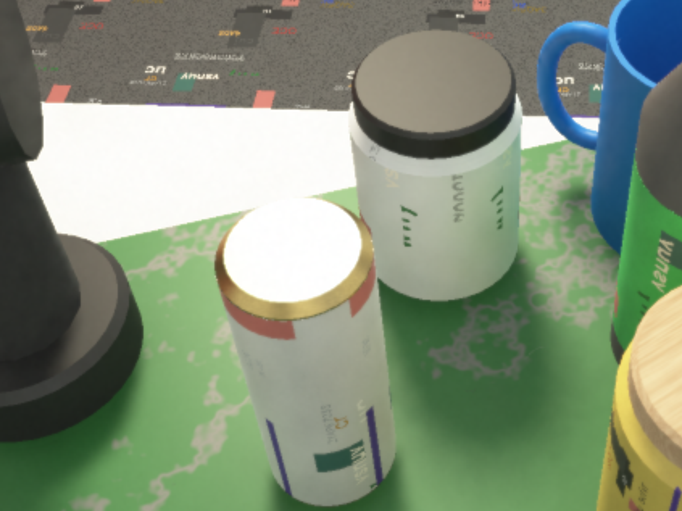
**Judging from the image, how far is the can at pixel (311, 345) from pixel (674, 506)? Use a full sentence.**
Measured in 3D, the distance from the can at pixel (311, 345) to pixel (674, 506) is 0.126 m.

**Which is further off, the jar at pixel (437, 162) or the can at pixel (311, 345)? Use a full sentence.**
In terms of distance to the camera, between the jar at pixel (437, 162) and the can at pixel (311, 345) the larger belongs to the jar.

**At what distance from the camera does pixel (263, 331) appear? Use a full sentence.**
The camera is separated from pixel (263, 331) by 0.363 m.

